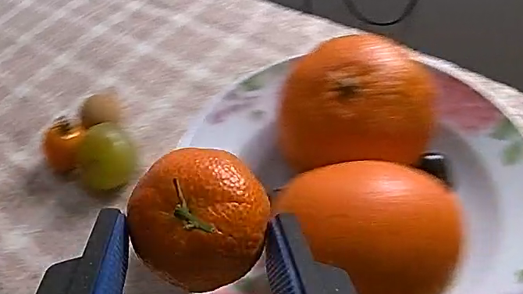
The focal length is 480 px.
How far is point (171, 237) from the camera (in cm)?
11.0
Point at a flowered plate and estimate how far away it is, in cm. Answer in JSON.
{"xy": [499, 285], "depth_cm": 15.8}
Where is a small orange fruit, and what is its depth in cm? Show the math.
Location: (199, 214)
Opposite edges: (149, 168), (250, 268)
Apparent size = sqrt((250 - 149)^2 + (268 - 168)^2) = 142 px
Physical size: about 3.5 cm
Depth = focal length * physical size / apparent size = 480 * 3.5 / 142 = 11.8 cm
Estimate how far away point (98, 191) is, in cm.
25.4
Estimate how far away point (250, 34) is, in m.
0.340
